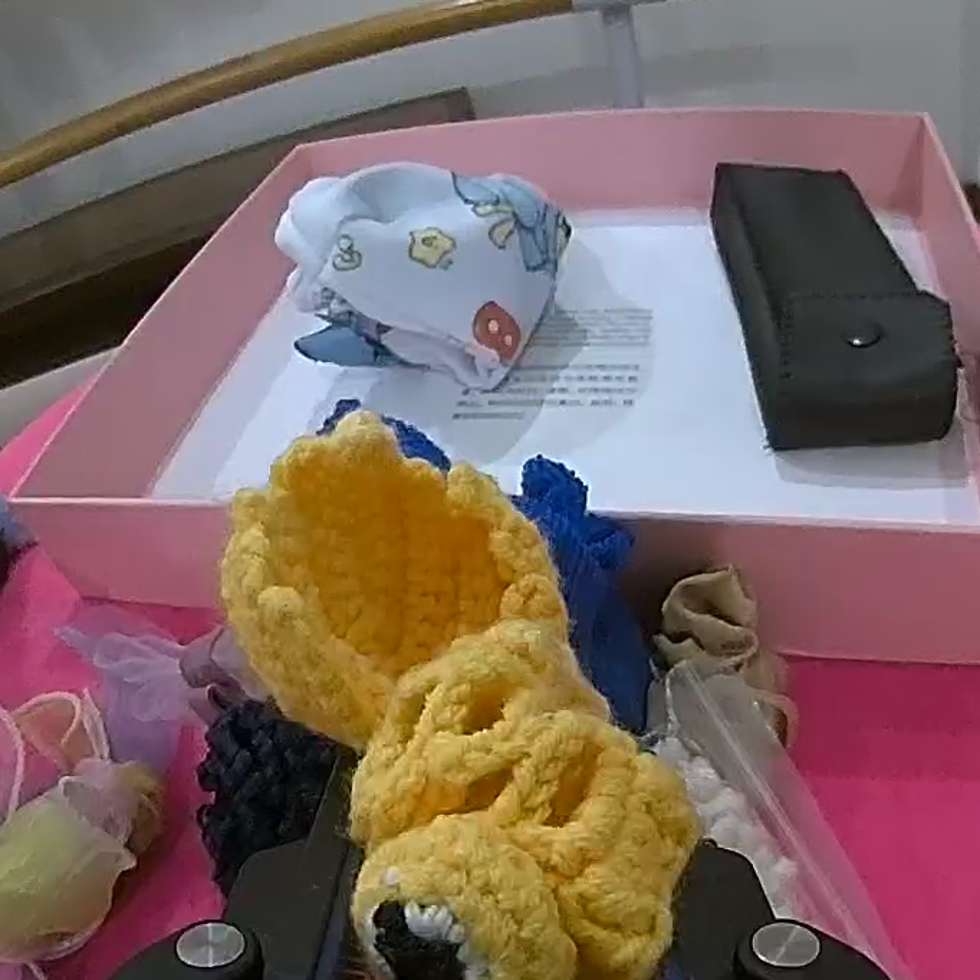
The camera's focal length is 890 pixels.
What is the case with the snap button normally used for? Storing and protecting small items
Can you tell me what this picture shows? A gripper holds a knitted item in front of an open box containing a bundled printed cloth and a case with a snap fastener, with hair scrunchies and small bags lying around on the table.
Can you tell how far the yellow crochet toy seen at [487, 752] is from the camera? Give it in cm. 9.1 cm.
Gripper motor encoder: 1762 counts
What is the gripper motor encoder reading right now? The gripper motor encoder reads 1762 counts.
What's the actual width across the patterned baby cloth seen at [430, 270]? Give it in cm. 9.6 cm.
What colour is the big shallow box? The big shallow box is pink.
